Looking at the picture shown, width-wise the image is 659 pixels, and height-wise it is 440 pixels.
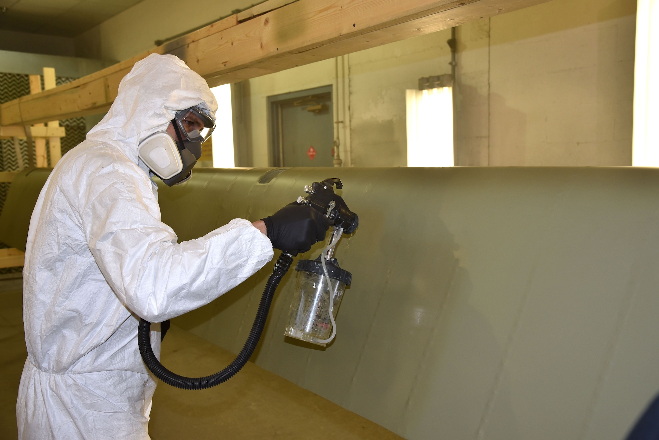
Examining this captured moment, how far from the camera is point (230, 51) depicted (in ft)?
7.05

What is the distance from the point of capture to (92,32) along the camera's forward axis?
916 centimetres

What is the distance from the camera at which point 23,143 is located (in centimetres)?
724

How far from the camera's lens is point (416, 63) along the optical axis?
15.7 feet

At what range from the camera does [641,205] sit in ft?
4.45

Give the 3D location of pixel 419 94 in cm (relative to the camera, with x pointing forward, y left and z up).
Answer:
(382, -72, 100)

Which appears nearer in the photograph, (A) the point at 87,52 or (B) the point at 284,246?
(B) the point at 284,246

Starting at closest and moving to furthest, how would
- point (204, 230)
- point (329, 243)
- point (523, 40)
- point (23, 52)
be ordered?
point (329, 243) < point (204, 230) < point (523, 40) < point (23, 52)

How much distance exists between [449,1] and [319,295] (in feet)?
3.19

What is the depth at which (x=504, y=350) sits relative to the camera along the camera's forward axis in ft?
4.74

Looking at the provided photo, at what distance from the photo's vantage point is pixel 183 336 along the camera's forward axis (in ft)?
12.4

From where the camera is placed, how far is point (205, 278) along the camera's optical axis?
1.06m

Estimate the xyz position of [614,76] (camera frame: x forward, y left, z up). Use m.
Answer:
(3.44, -2.03, 1.02)

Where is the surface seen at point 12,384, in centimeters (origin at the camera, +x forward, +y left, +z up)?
(301, 199, -103)

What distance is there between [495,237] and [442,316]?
1.05 ft

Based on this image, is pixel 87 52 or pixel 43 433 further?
pixel 87 52

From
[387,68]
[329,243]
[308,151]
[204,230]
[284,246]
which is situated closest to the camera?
[284,246]

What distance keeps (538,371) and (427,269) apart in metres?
0.50

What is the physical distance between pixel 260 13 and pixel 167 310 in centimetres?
139

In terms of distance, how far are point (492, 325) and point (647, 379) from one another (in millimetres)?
418

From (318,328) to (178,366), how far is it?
1944mm

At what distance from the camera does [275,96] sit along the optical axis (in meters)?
6.55
